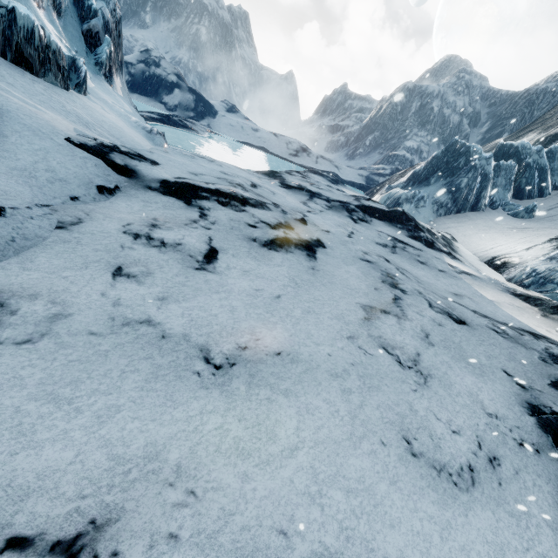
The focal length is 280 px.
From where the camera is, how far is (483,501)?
287 centimetres

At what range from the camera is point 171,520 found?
1.89m

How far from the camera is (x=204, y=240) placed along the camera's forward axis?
5500 mm

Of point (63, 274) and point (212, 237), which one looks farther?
point (212, 237)

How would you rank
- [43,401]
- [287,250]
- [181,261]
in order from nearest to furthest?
[43,401] < [181,261] < [287,250]

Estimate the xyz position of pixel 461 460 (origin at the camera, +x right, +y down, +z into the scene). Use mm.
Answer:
(2092, 2082, 3195)

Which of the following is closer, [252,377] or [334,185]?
[252,377]

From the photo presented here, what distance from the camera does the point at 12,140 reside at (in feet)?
17.1

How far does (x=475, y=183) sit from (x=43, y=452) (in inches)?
1154

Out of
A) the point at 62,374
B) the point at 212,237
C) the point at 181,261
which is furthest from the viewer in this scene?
the point at 212,237

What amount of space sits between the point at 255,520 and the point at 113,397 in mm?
1554

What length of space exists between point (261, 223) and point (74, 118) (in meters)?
6.31

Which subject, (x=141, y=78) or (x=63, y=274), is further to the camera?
(x=141, y=78)

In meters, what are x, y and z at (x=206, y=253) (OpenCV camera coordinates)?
(-1.33, -0.47, 5.11)

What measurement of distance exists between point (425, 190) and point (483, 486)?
25502 millimetres

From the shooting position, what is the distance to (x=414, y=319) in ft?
19.3

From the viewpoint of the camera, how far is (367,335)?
15.6ft

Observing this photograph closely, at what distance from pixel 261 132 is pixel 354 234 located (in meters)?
38.0

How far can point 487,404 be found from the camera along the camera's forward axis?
4.29 m

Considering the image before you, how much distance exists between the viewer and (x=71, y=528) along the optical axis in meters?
1.70

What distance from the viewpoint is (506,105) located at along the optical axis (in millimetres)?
60250

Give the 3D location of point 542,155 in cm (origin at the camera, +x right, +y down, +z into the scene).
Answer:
(2507, -1172, 2652)

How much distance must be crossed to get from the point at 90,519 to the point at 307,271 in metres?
5.22
